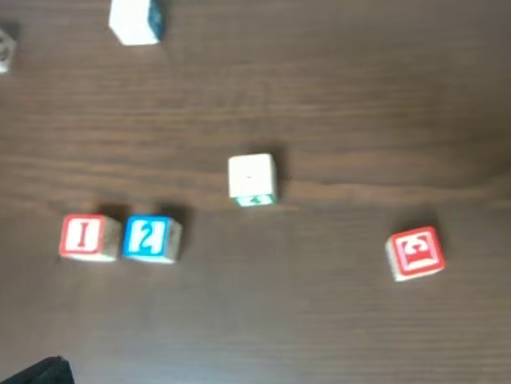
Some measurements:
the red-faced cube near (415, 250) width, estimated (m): 0.035
